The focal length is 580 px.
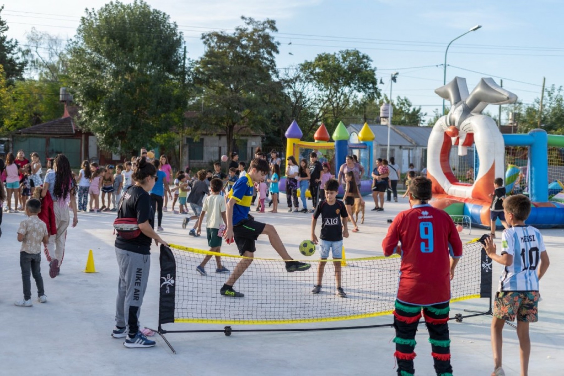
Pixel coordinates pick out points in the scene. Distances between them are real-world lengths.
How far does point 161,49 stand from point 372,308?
32566mm

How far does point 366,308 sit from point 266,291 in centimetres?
152

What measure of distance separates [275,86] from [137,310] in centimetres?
3552

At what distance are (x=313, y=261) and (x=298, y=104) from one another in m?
42.1

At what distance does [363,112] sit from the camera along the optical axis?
2079 inches

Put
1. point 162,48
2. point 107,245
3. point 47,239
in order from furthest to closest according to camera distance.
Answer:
1. point 162,48
2. point 107,245
3. point 47,239

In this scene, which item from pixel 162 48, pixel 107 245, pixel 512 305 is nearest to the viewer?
pixel 512 305

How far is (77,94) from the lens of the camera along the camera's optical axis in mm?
36219

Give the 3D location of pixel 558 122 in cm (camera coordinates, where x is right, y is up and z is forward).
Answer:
(2095, 499, 4397)

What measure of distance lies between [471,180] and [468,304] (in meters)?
12.9

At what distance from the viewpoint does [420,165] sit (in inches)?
2061

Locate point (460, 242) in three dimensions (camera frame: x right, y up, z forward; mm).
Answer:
(1484, -455, 4840)

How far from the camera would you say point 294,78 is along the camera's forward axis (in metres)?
46.7

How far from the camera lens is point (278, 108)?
4088cm

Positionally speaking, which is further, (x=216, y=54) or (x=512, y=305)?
(x=216, y=54)

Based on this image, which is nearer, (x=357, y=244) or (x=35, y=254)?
(x=35, y=254)

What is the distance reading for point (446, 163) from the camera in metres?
17.3

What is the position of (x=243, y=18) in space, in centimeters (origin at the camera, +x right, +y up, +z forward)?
(-268, 1181, 4059)

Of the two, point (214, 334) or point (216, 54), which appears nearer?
point (214, 334)

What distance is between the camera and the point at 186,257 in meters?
10.1

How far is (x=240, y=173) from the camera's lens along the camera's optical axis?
16250 mm

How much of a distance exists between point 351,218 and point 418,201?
6883 millimetres

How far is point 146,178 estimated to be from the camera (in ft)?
19.0
